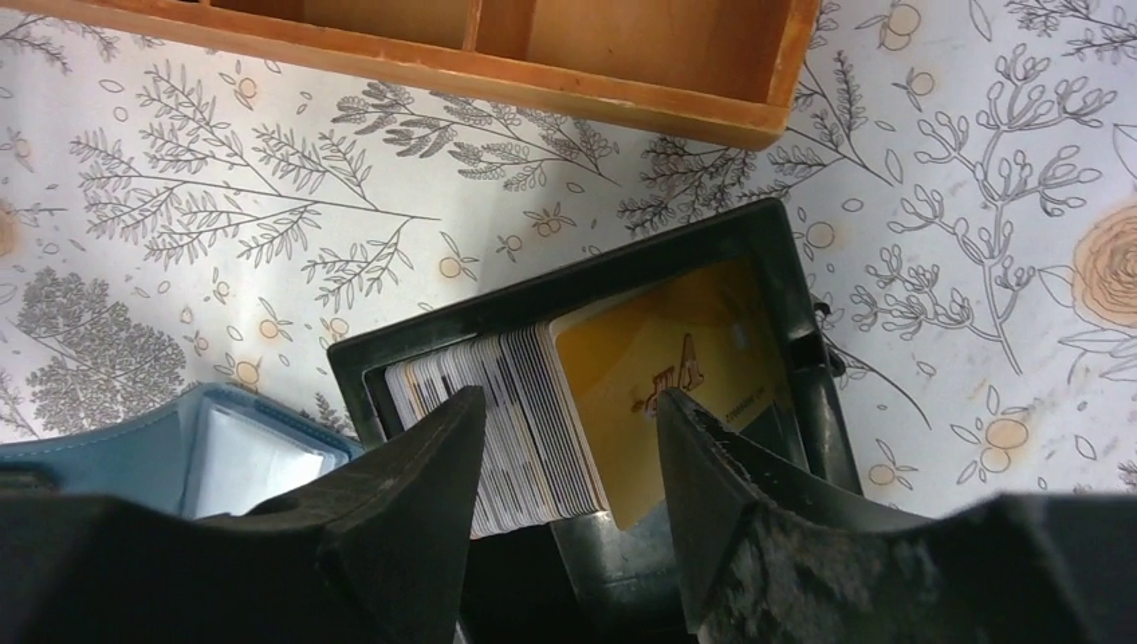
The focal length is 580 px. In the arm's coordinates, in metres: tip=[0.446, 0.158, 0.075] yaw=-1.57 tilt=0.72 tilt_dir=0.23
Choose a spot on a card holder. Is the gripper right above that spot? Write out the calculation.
Card holder: at (747, 234)
Going straight down, the gripper lands at: (570, 399)
Error right in the image ≈ 0.042 m
Error up in the image ≈ 0.041 m
Image right, in the arm's axes = (cos(yaw), sin(yaw)) = (cos(-1.57), sin(-1.57)) = (0.001, -1.000)
Image up, in the arm's axes = (-sin(yaw), cos(yaw)) = (1.000, 0.001)
Move = error right · image right + error up · image up = 0.042 · (0.001, -1.000) + 0.041 · (1.000, 0.001) = (0.041, -0.042) m
New position = tip + move = (0.446, 0.158) + (0.041, -0.042) = (0.487, 0.116) m
Distance to move = √(0.041² + (-0.042)²) = 0.059 m
Lined up (within 0.02 m)? 0.059 ≥ 0.02, so no
